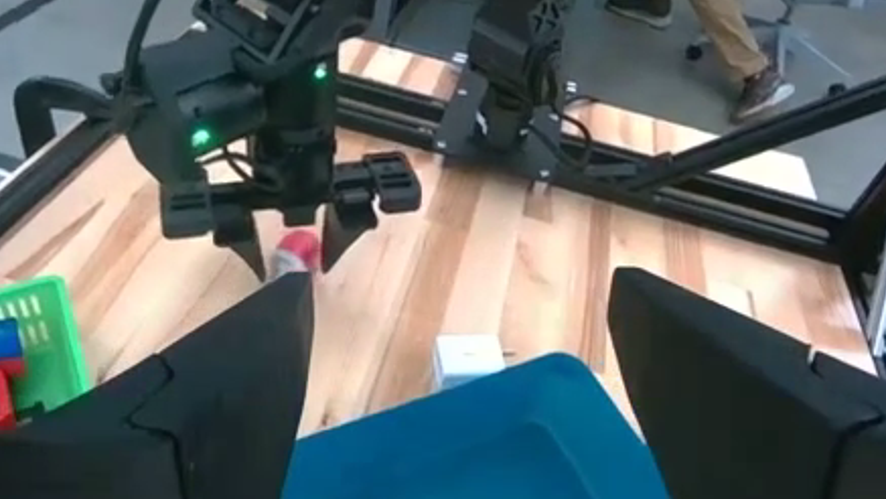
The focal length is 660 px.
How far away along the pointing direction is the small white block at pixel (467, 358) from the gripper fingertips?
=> around 31.0 cm
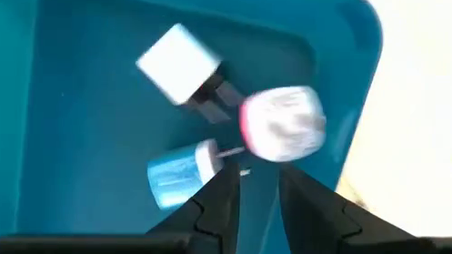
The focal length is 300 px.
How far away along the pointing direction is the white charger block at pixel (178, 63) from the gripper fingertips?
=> around 4.2 cm
